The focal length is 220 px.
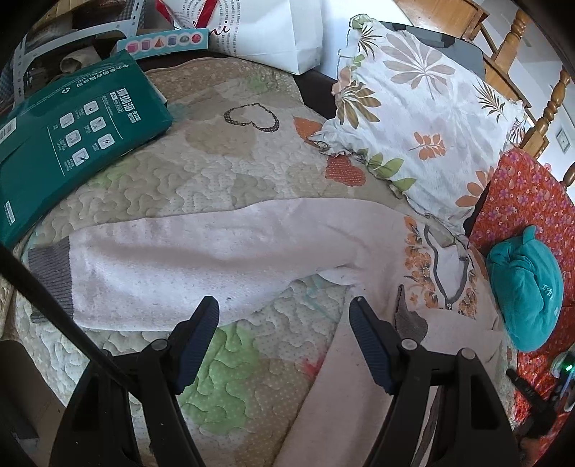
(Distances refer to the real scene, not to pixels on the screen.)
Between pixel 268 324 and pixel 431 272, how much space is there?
282 millimetres

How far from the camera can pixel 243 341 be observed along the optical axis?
0.173 m

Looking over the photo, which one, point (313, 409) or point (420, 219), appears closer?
point (313, 409)

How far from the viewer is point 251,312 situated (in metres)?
0.188

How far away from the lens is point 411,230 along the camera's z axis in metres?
0.343

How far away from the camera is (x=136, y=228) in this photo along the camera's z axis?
183 millimetres

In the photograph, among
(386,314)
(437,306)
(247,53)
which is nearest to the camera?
(386,314)

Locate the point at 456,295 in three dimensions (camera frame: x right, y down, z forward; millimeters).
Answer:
(303, 96, 293)

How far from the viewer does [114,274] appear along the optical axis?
0.151 m

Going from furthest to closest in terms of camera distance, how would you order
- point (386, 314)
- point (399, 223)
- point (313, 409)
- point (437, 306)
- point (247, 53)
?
1. point (247, 53)
2. point (399, 223)
3. point (437, 306)
4. point (386, 314)
5. point (313, 409)

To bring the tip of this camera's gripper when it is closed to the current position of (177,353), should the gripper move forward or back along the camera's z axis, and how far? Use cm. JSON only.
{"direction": "back", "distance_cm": 6.4}

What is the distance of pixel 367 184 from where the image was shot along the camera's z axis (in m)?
0.366

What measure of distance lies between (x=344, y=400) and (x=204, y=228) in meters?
0.215

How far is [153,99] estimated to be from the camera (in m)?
0.224

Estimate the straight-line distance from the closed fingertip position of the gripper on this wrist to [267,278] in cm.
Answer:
7.1

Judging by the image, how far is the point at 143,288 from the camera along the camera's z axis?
156 mm

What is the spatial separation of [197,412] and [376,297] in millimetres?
223

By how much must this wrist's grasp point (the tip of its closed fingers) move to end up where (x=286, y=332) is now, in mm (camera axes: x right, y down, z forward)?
(3, 49, 62)

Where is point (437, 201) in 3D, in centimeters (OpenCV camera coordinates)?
(31.7, -8.2, 37.3)

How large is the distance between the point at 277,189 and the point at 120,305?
22.4 centimetres

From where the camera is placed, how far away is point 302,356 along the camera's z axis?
0.183 meters

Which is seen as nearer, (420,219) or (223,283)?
(223,283)

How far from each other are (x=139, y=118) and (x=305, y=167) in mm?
254

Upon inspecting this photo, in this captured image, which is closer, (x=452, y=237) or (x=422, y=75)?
(x=422, y=75)

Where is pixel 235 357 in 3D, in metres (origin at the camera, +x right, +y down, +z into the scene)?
(-0.040, 0.096, 0.162)

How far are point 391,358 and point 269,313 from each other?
144mm

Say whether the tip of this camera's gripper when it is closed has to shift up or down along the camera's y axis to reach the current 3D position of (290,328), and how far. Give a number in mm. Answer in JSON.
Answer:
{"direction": "down", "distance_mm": 47}
